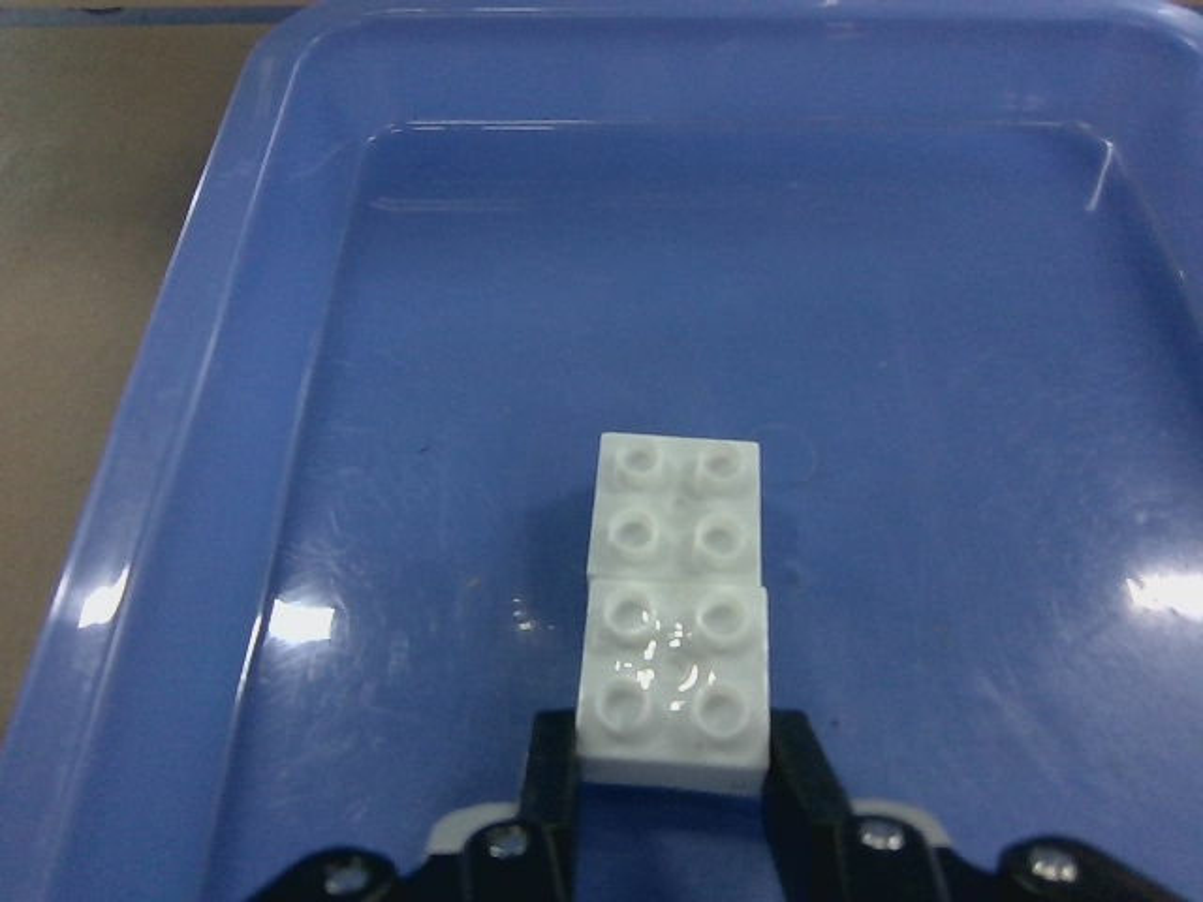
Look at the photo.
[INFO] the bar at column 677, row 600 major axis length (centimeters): 6.5
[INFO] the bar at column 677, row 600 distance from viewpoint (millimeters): 153
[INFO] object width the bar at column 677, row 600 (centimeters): 3.1
